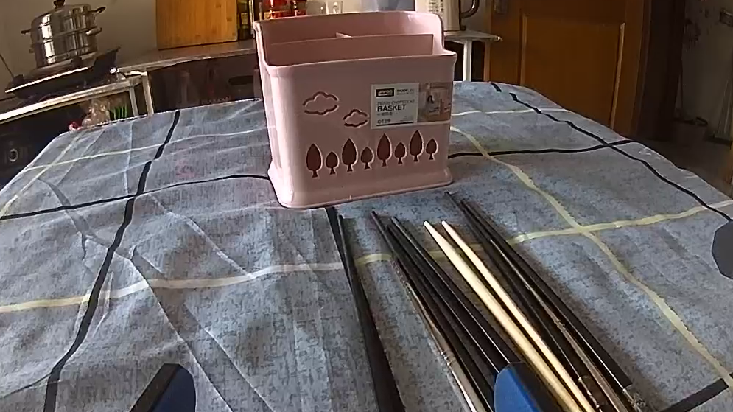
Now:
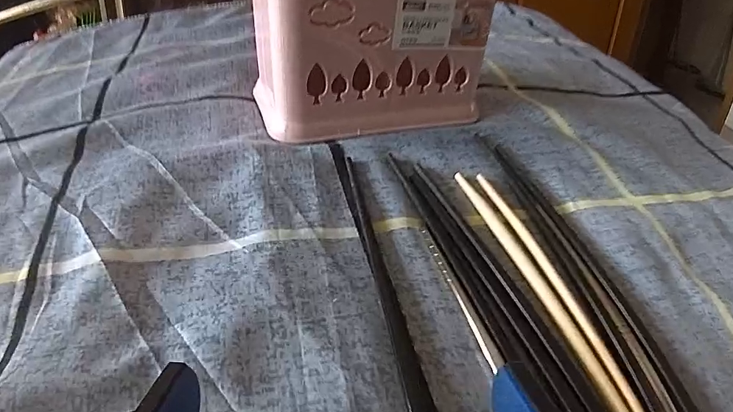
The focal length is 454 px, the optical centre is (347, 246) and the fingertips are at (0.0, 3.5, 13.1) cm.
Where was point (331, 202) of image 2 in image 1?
[324, 246]
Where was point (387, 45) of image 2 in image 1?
[367, 126]
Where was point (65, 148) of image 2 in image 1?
[116, 214]
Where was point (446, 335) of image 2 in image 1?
[405, 329]
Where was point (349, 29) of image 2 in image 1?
[335, 115]
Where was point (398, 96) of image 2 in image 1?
[380, 167]
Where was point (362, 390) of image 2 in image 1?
[337, 363]
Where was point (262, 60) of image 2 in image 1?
[273, 145]
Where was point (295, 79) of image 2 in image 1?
[296, 158]
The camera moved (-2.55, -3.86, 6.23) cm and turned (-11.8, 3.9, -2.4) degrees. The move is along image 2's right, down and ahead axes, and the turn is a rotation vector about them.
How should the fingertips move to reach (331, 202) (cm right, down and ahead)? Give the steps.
In image 1: (324, 246)
Lens distortion: small
Without the rotation = (324, 246) rotated by (11.8, -3.9, 2.4) degrees = (294, 149)
Shift in y = 149 - 202 = -53 px
Pixels from centre = 149 - 246 = -97 px
Depth = (focal length × move down - pixels from centre × move ahead) / shift = (454 × (-3.86) - (-97) × 6.23) / (-53) = (-1752.44 - (-604.31)) / (-53) = -1148.13 / (-53) = 21.7 cm
Right of the camera = (x - centre x) × depth / focal length = (331 - 347) × 21.7 / 454 = -0.8 cm
Down from the camera = (y - centre y) × depth / focal length = (202 - 246) × 21.7 / 454 = -2.1 cm
From the fingertips = (right, down, depth) - fingertips = (-0.8, -2.1, 21.7) - (0.0, 3.5, 13.1) = (-0.8, -5.6, 8.6) cm
Would closing now pinch that exact spot? no
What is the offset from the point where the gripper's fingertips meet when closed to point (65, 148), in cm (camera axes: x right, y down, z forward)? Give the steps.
In image 1: (116, 214)
Lens distortion: too large to triangulate
Estimated depth ≈ 25.8 cm
Right of the camera ≈ -19.1 cm
Down from the camera ≈ -6.6 cm
From the fingertips = (right, down, depth) - fingertips = (-19.1, -6.6, 25.8) - (0.0, 3.5, 13.1) = (-19.1, -10.1, 12.7) cm
Would closing now pinch that exact spot? no
